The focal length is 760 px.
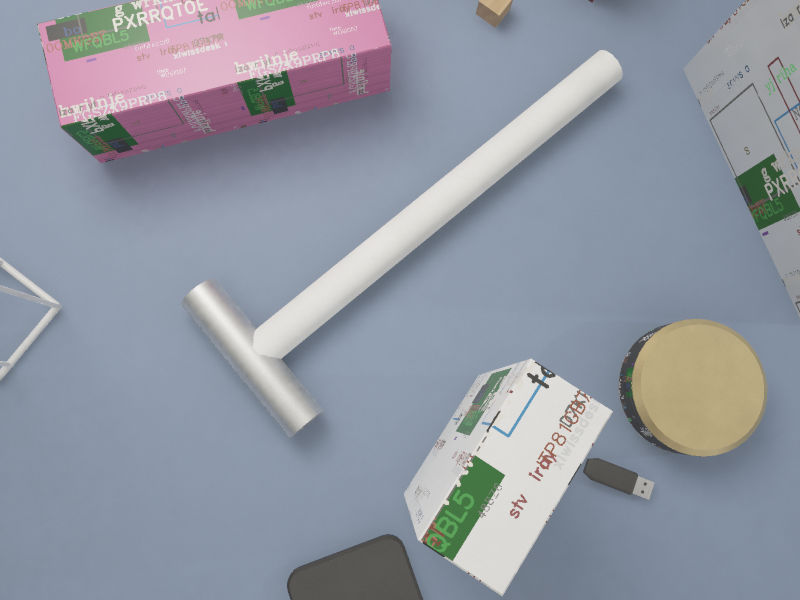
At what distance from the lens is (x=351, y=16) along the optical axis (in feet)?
1.515

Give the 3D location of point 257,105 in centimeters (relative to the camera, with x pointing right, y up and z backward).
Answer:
(-9.2, 12.5, -49.1)

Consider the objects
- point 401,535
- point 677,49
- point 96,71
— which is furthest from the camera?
point 677,49

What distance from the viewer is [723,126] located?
51.4cm

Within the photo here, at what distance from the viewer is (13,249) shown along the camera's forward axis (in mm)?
504

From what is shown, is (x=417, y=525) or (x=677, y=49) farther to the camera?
(x=677, y=49)

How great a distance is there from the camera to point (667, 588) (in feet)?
1.595

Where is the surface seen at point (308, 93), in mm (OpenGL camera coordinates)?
(-59, 134, -495)

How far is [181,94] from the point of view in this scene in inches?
17.79

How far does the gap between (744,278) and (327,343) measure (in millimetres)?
284

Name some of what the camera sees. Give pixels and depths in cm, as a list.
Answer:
- box [207,67]: 45.5 cm
- hammer [381,251]: 48.5 cm

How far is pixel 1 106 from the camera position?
1.697ft

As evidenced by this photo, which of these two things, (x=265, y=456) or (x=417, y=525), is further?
(x=265, y=456)

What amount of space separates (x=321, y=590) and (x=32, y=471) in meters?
0.199

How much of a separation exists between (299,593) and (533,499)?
21.5 cm

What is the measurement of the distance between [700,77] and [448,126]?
17.4 cm

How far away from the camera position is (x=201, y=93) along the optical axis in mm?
454

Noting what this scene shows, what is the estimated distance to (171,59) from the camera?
455mm
